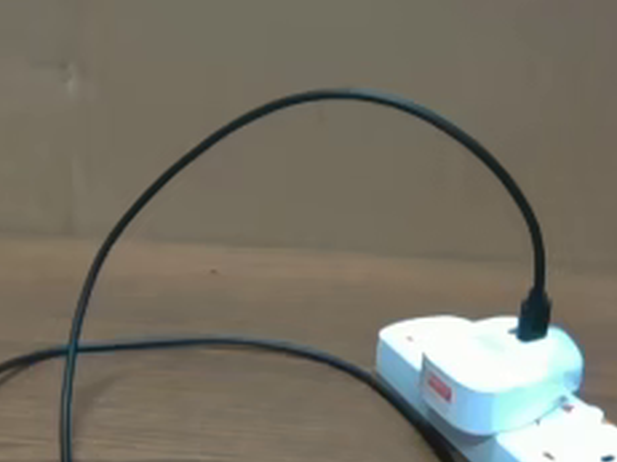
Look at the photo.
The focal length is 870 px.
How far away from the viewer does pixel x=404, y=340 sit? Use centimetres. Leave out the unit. 47.0
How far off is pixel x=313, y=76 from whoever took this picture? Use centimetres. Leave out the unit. 59.7
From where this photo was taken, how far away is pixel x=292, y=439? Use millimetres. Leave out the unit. 423
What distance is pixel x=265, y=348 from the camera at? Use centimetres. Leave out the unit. 50.1
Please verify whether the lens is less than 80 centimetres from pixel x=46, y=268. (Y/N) Y
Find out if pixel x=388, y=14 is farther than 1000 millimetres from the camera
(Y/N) N
